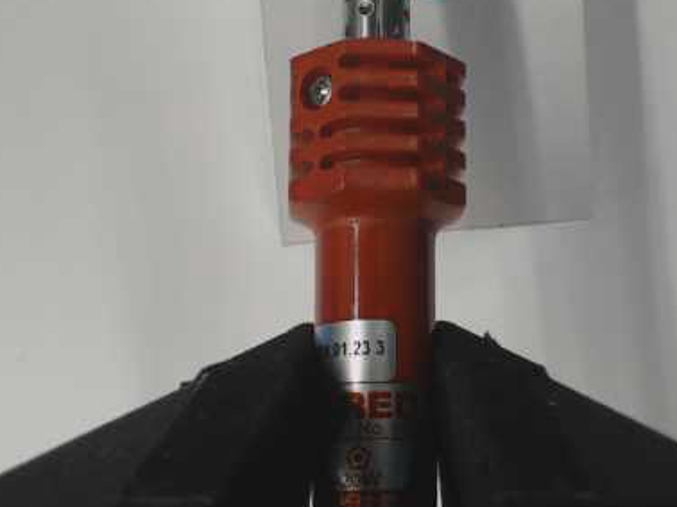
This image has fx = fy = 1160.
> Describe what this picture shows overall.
A red-orange tool with a slotted collar and a shiny metal shaft stands upright in the picture, with silver labels on its lower part. Two black gripper fingers are on either side of it. Behind it is a pale surface with what looks like a clear sheet on it.
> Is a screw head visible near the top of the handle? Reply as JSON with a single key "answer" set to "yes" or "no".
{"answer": "yes"}
> Tell which is farther away: the soldering iron near [373, 142] or the point at [292, 495]. Use a full sentence.
Between the soldering iron near [373, 142] and the point at [292, 495], the greater distance from the camera belongs to the soldering iron near [373, 142].
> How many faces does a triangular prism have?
A triangular prism has five faces.
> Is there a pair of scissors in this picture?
No, there are no scissors in this picture.
